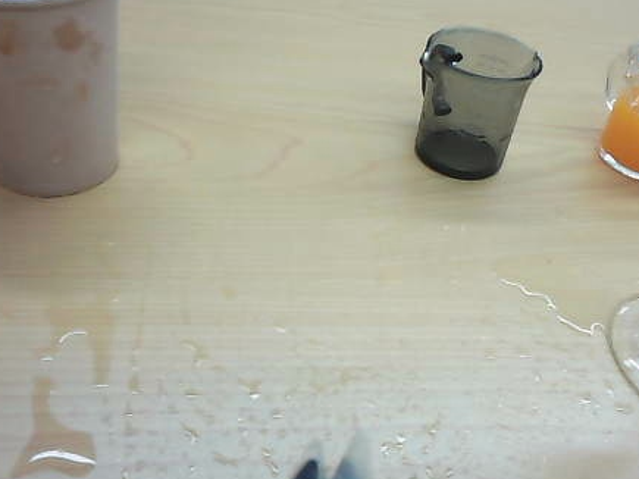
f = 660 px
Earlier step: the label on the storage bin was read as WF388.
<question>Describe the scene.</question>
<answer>A pale wood-look table is wet with droplets and small puddles of liquid. A pinkish-grey container stands at the upper left, and a dark see-through cup stands toward the upper right. At the right edge, a clear vessel holding something orange and another clear, rounded object are partly in view.</answer>
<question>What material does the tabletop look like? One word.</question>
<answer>Wood</answer>
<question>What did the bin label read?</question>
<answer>The bin label read WF388.</answer>
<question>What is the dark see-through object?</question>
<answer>It is a small, smoky-grey transparent cup with a handle.</answer>
<question>Compare the depth of the spot at pixel (247, 84) and the point seen at (34, 59); which is closer to the camera?</question>
<answer>The point seen at (34, 59).</answer>
<question>The point seen at (34, 59) is how far from the spot at pixel (526, 155)?</question>
<answer>25.0 cm.</answer>
<question>the spot at pixel (38, 169) or the spot at pixel (392, 55) nearer to camera</question>
<answer>The spot at pixel (38, 169).</answer>
